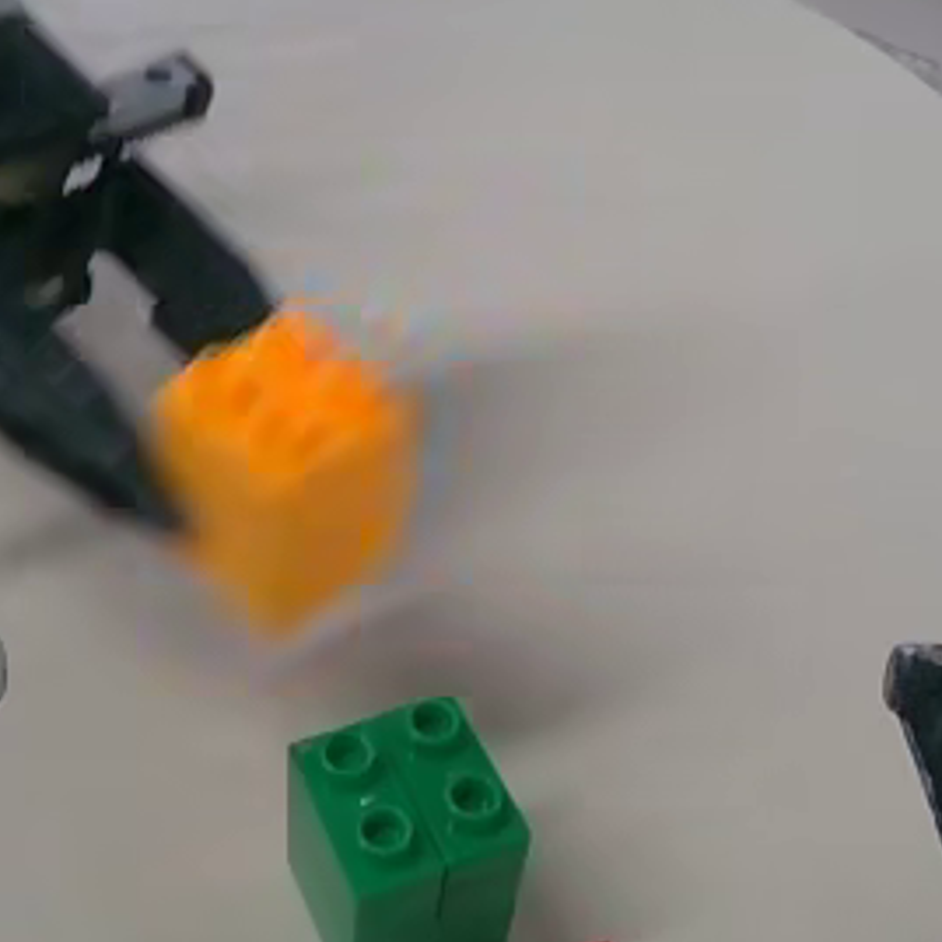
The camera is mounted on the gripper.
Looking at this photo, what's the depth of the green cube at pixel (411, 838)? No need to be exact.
22cm
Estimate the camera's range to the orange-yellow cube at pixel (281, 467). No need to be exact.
22cm
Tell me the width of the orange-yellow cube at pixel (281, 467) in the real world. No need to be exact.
5cm
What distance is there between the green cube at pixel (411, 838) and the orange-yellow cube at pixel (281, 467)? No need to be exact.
6cm
